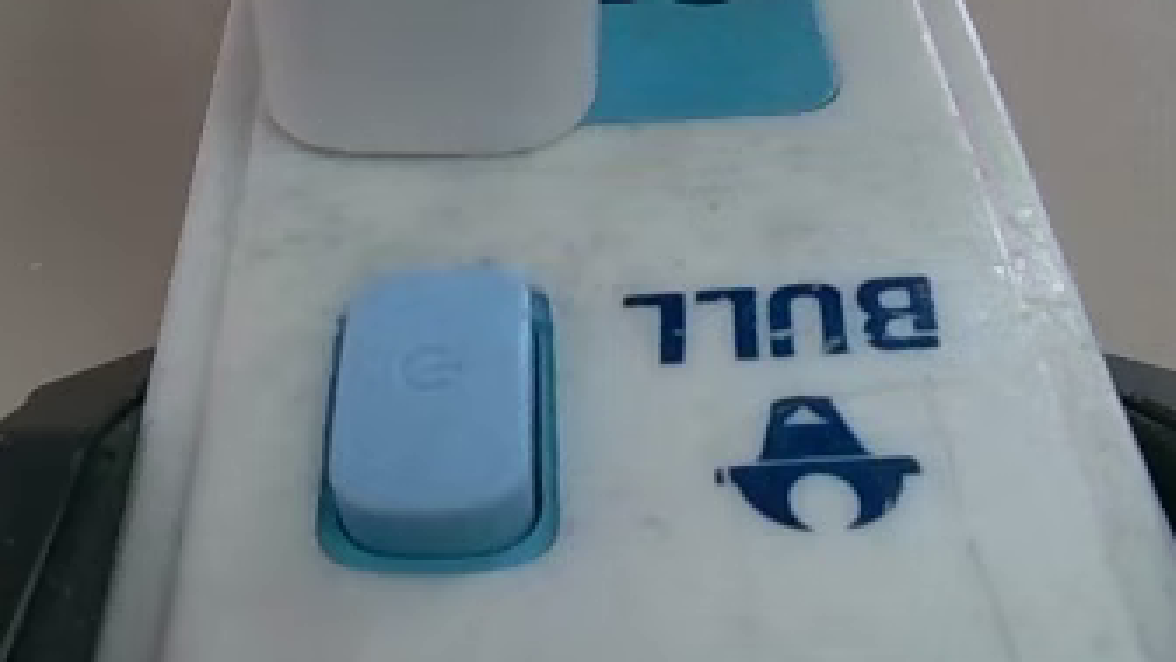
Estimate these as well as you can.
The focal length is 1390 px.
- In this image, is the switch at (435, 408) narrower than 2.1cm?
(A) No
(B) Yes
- B
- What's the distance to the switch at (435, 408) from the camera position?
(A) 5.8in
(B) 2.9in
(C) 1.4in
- B
